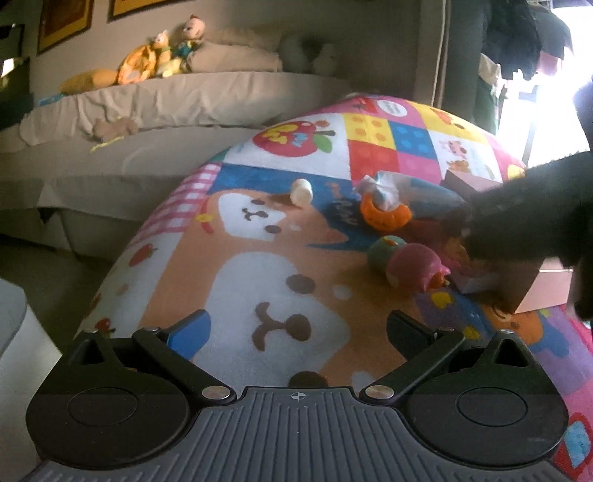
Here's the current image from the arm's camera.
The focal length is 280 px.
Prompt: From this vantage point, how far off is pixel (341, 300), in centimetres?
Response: 19.9 cm

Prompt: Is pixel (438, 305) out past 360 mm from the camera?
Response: No

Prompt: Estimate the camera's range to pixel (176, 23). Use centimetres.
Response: 105.2 cm

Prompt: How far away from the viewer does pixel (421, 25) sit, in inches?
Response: 25.8 in

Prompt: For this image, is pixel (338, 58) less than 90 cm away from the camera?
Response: No

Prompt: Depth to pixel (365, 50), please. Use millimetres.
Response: 1093 mm

